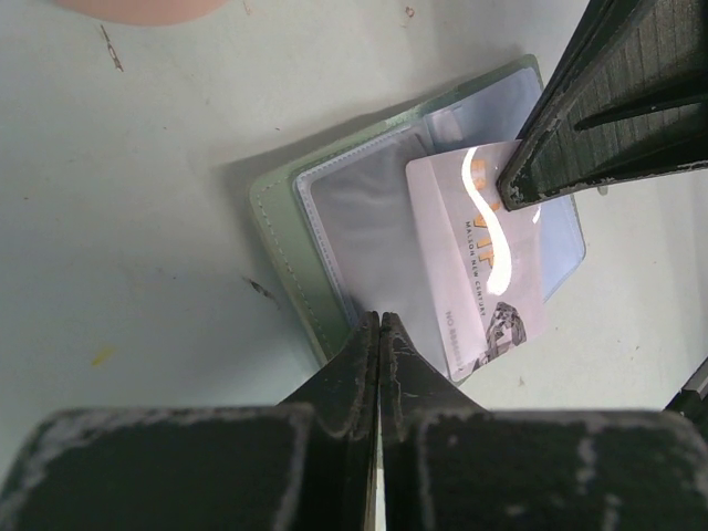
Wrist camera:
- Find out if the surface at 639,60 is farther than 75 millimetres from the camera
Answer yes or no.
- yes
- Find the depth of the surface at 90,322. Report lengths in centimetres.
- That's 11.6 centimetres.
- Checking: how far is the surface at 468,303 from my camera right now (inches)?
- 7.0 inches, roughly.
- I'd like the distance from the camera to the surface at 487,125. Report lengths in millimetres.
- 186 millimetres.
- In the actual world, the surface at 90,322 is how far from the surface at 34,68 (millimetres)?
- About 59 millimetres, straight-line.
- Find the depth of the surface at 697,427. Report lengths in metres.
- Roughly 0.311 metres from the viewpoint.
